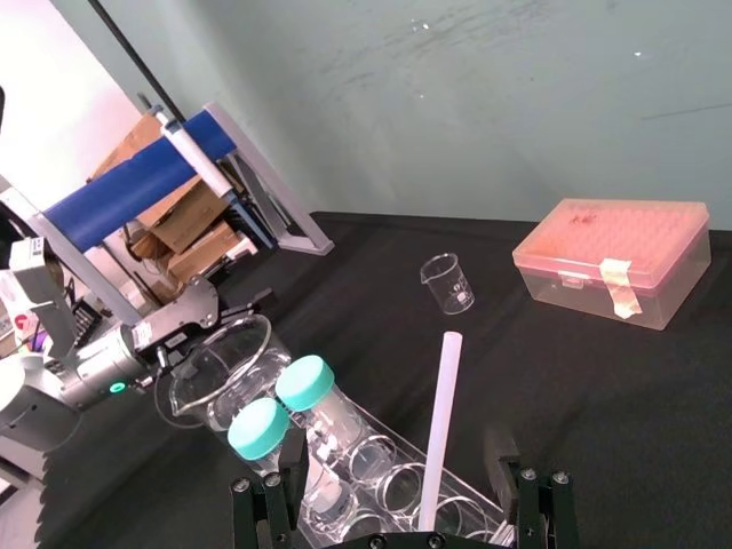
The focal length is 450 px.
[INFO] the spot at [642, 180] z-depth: 0.679 m.
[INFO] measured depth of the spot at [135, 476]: 0.495 m.
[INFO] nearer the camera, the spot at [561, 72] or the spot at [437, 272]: The spot at [437, 272].
